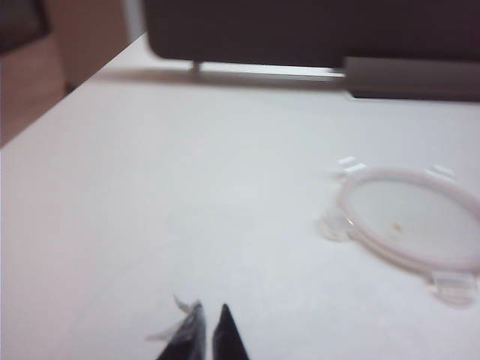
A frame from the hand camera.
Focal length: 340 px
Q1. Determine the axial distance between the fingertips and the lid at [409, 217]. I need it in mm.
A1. 224 millimeters

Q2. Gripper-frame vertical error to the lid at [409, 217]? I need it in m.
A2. down 0.122 meters

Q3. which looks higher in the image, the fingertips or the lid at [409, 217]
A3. the lid at [409, 217]

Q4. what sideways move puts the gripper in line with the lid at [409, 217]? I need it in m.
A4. right 0.173 meters

